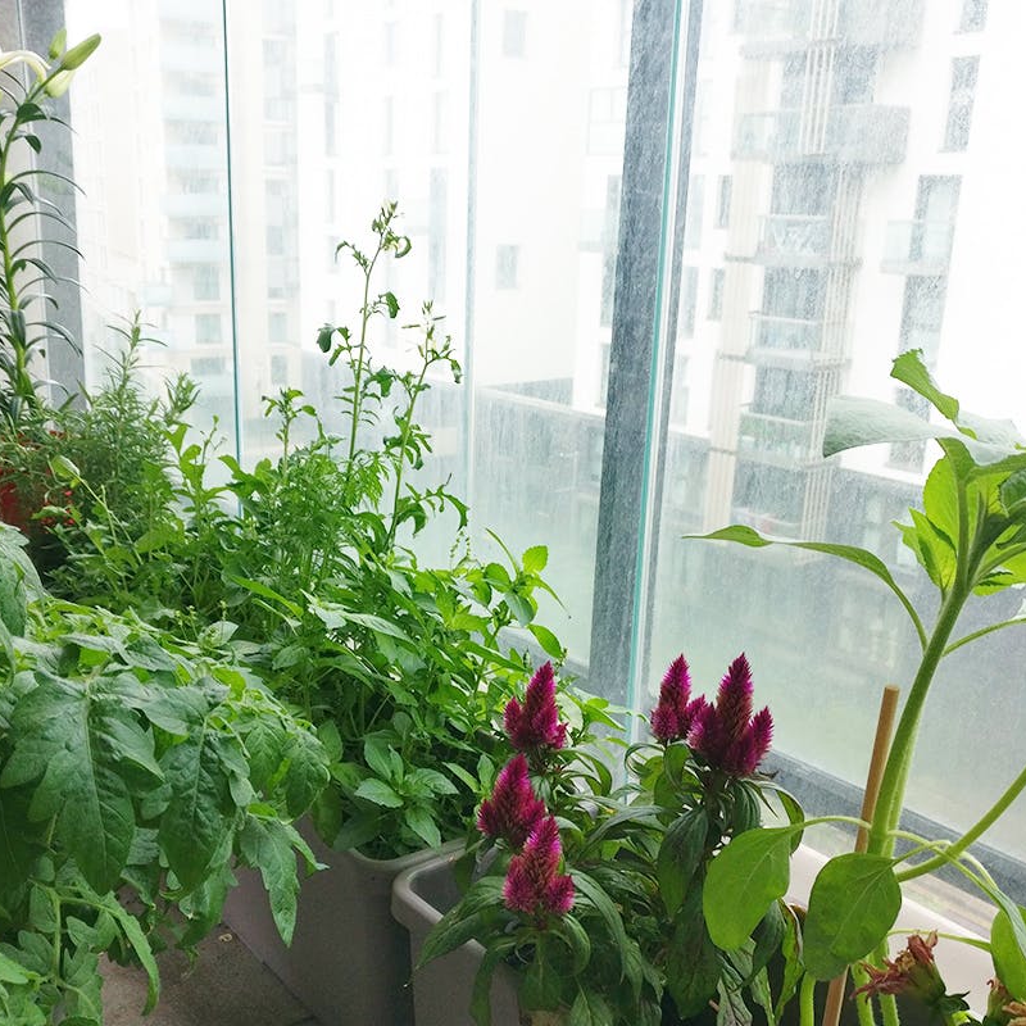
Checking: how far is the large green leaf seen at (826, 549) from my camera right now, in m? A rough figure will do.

Roughly 1.02 metres

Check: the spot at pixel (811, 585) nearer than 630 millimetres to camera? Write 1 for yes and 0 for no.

0

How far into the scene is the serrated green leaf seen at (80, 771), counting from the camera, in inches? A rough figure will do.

Roughly 37 inches

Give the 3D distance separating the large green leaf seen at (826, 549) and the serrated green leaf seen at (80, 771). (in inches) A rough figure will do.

Roughly 20 inches

